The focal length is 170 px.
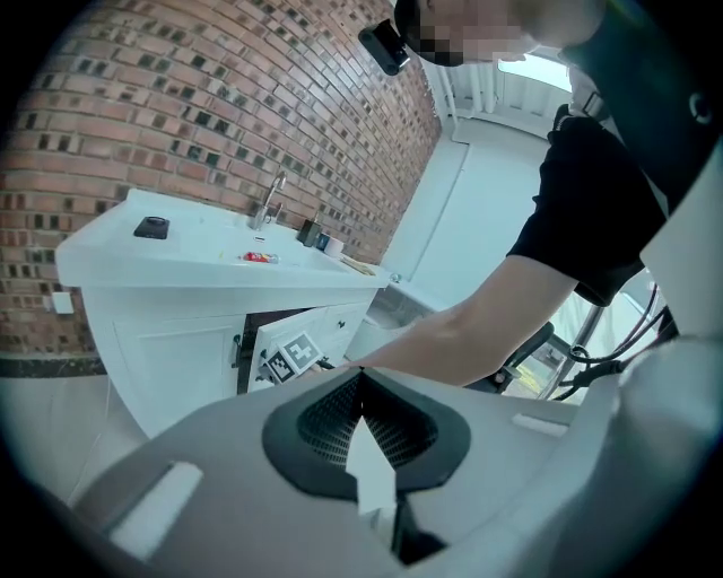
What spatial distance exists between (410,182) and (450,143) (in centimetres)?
72.4

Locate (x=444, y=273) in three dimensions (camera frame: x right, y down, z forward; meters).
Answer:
(0.766, -0.125, 1.502)

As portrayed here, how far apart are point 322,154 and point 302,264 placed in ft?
1.909

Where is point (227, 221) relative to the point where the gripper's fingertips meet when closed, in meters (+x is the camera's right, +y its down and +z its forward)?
(-0.523, -0.303, 0.418)

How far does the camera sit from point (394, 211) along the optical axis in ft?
5.102

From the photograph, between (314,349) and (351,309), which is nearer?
(314,349)

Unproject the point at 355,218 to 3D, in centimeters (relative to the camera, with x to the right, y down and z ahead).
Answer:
(-5.3, -50.0, 118.8)

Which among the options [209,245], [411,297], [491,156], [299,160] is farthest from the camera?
[491,156]

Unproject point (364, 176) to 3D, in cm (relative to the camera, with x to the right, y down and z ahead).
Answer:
(1.2, -74.3, 102.9)

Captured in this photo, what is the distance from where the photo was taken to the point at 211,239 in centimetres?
43.7

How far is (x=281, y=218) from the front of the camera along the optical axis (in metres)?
0.766

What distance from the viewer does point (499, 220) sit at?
123.4 cm

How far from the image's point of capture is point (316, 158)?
0.722 m

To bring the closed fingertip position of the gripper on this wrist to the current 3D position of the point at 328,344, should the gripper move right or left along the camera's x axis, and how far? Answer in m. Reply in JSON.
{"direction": "left", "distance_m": 0.169}

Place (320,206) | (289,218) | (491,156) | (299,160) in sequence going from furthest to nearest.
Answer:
(491,156)
(320,206)
(289,218)
(299,160)

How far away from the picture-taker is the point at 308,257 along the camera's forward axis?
0.829m

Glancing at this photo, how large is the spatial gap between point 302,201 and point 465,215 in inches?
56.30

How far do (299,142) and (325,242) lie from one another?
0.513 meters

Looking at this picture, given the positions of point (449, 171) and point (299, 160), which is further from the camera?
point (449, 171)

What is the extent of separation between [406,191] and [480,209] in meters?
0.730

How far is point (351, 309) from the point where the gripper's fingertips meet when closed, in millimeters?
670

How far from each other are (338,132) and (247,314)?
0.957 meters

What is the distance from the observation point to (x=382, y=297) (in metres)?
1.669

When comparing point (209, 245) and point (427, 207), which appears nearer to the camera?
point (209, 245)

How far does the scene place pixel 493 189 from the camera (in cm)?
124.1

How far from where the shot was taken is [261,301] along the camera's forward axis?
1.244 feet

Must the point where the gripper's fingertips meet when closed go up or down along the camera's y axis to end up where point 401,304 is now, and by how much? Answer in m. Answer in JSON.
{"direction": "down", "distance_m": 0.103}
